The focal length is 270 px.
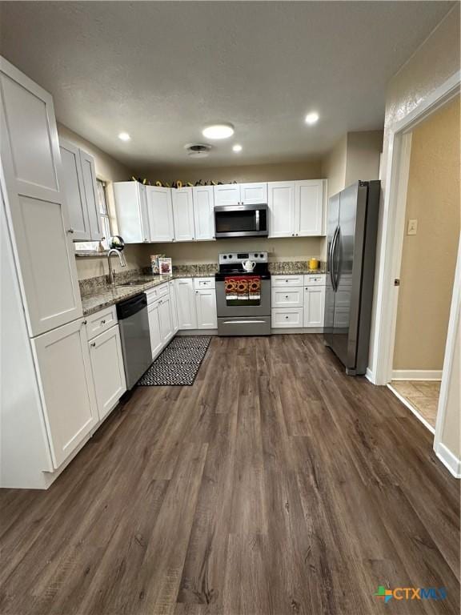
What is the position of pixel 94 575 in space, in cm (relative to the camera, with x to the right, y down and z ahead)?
(-57, 112, 112)

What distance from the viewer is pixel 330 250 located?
308 cm

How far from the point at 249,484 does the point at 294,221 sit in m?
3.54

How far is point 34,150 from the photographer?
57.4 inches

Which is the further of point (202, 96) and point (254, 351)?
point (254, 351)

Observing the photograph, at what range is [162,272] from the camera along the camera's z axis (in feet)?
14.0

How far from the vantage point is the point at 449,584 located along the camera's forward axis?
3.40 ft

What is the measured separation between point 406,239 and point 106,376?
9.12 feet

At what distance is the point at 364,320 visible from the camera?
257 cm

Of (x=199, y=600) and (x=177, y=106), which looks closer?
(x=199, y=600)

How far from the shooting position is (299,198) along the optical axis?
3.98 metres

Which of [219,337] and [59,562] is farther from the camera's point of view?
[219,337]

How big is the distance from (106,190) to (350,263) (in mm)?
3203

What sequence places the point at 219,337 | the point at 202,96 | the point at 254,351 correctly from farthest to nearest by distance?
the point at 219,337
the point at 254,351
the point at 202,96

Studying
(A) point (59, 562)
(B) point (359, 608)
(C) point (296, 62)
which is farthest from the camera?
(C) point (296, 62)

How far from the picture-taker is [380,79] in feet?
6.97

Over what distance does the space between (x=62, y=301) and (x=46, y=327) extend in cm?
21

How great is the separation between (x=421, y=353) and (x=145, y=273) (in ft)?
13.1

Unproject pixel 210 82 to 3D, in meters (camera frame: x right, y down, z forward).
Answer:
(-0.15, -1.73, 2.05)

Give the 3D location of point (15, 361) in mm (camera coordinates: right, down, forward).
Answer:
(-1140, 287, 1420)

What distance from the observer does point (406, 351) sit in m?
2.56

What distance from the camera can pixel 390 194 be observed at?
2.20 metres

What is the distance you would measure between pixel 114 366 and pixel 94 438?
1.80 ft
